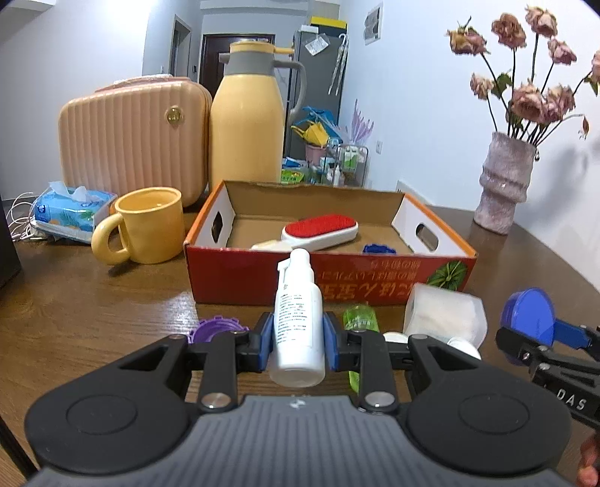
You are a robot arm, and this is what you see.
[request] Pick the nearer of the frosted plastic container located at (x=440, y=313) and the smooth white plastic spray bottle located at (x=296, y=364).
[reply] The smooth white plastic spray bottle.
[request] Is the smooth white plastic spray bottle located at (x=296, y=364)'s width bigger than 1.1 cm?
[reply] Yes.
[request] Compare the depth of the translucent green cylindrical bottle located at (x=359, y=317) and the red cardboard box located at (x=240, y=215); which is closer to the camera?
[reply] The translucent green cylindrical bottle.
